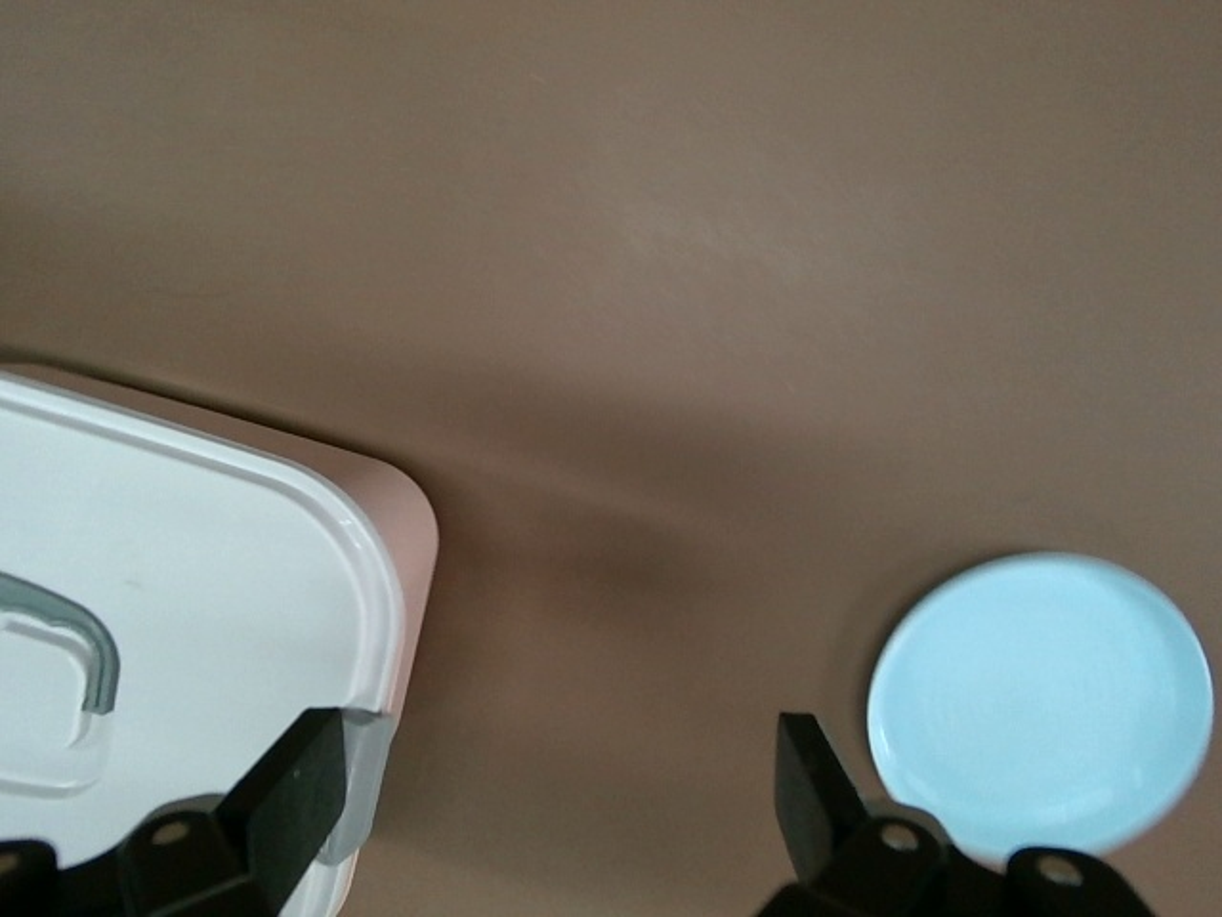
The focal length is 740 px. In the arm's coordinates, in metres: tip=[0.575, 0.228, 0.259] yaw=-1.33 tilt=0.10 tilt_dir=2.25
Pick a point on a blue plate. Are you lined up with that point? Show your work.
Blue plate: pixel (1041, 692)
Going straight down, the gripper lands at: (634, 492)
Error right in the picture: about 0.235 m
Error up in the picture: about -0.118 m
Picture right, in the arm's axes = (cos(yaw), sin(yaw)) = (cos(-1.33), sin(-1.33)) = (0.238, -0.971)
Picture up, in the arm's axes = (-sin(yaw), cos(yaw)) = (0.971, 0.238)
Move = error right * picture right + error up * picture up = 0.235 * (0.238, -0.971) + (-0.118) * (0.971, 0.238) = (-0.059, -0.256) m
Goal = tip + move = (0.575, 0.228) + (-0.059, -0.256) = (0.516, -0.028) m
Distance to move = sqrt((-0.059)^2 + (-0.256)^2) = 0.263 m
Lined up (within 0.02 m)? 0.263 >= 0.02, so no
